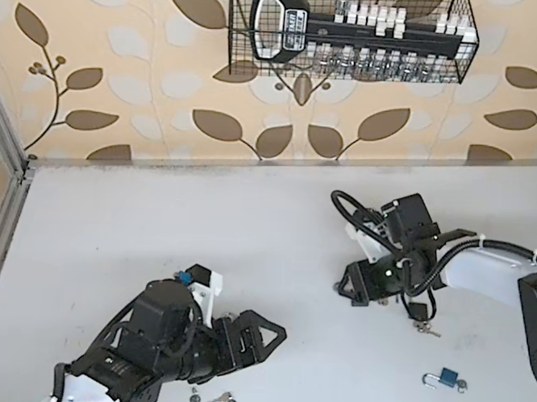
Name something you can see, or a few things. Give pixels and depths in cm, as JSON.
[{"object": "back wire basket", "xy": [344, 12], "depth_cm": 83.5}, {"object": "black tool set in basket", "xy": [283, 26], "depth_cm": 85.9}, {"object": "blue padlock", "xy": [444, 379], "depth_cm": 92.7}]
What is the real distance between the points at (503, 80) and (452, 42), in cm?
32.4
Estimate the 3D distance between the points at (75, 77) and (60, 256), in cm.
33.6
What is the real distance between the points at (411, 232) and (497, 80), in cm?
44.8
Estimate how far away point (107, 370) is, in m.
0.623
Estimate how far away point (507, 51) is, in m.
1.058
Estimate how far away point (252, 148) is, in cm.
124.7
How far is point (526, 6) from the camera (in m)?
0.988
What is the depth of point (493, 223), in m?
1.129
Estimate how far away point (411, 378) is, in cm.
92.5
